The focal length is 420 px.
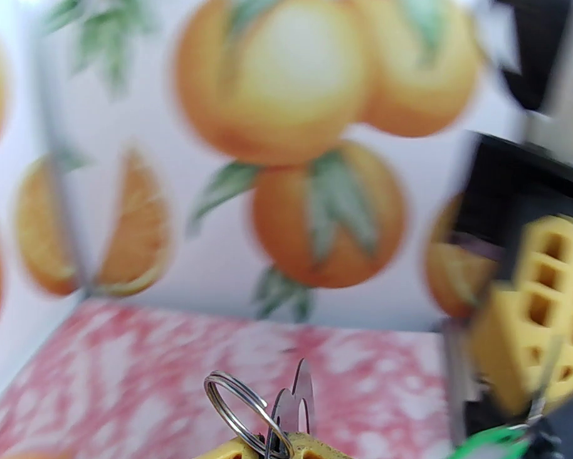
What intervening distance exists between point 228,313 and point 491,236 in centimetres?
70.9

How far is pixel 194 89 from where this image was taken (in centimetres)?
63.3

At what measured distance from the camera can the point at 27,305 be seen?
2.177 ft

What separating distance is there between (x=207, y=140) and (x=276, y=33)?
0.674 ft

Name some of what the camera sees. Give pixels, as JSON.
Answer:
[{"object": "small split ring", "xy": [211, 392]}]

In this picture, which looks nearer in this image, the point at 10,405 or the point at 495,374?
the point at 495,374

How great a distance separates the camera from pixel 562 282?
0.358 ft

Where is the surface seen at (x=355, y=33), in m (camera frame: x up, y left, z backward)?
(0.282, -0.101, -0.557)

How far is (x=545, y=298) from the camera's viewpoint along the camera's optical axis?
109 mm

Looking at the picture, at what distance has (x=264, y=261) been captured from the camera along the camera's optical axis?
2.451ft

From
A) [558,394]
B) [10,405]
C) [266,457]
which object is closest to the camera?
[266,457]

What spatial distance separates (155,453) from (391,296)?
0.474 metres

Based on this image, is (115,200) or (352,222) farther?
(115,200)

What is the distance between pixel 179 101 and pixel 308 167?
0.766 ft

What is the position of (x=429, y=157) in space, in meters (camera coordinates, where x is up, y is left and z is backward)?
(0.112, -0.220, -0.619)

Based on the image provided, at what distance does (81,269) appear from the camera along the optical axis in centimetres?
81.6

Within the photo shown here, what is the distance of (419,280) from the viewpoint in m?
0.712

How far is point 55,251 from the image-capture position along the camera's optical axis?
0.750 m
